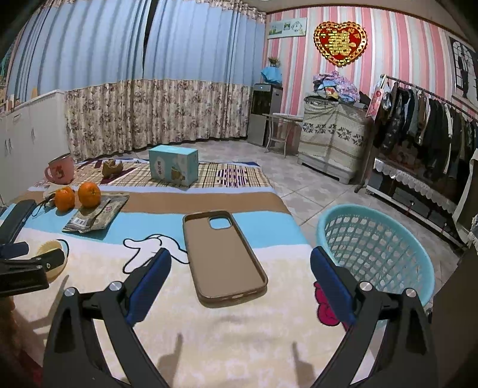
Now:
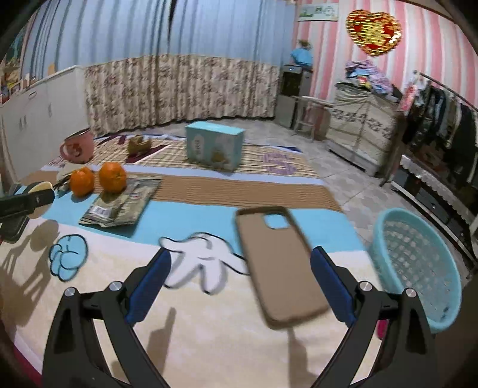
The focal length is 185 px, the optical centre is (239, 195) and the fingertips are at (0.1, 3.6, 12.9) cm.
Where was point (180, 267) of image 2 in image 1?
[137, 259]
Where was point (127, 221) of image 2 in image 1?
[99, 227]
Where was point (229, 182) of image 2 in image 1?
[184, 195]
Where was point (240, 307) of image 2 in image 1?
[179, 288]
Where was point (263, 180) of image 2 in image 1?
[214, 191]
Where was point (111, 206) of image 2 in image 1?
[88, 218]
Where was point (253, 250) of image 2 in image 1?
[194, 245]
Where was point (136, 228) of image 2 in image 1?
[106, 233]
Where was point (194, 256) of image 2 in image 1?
[149, 251]
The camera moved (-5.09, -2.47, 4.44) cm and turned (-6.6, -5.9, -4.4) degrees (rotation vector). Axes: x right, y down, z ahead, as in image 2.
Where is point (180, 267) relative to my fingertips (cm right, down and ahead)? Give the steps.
In image 1: (137, 259)
Lens distortion: too large to triangulate
Depth ≈ 16.4 cm
Right of the camera ≈ -5.8 cm
Down from the camera ≈ 7.0 cm
Offset = (right, down, depth) − fingertips = (-5.8, 7.0, 16.4) − (0.1, 3.6, 12.9) = (-5.9, 3.4, 3.5) cm
If I closed now, would that point be between the fingertips? no
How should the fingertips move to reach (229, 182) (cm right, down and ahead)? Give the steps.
In image 1: (184, 195)
Lens distortion: too large to triangulate
Depth ≈ 30.2 cm
Right of the camera = (x − centre x) × depth ÷ focal length = (229 − 239) × 30.2 ÷ 185 = -1.6 cm
Down from the camera = (y − centre y) × depth ÷ focal length = (182 − 195) × 30.2 ÷ 185 = -2.1 cm
Offset = (right, down, depth) − fingertips = (-1.6, -2.1, 30.2) − (0.1, 3.6, 12.9) = (-1.7, -5.7, 17.3) cm
If I closed now, would that point be between the fingertips? no
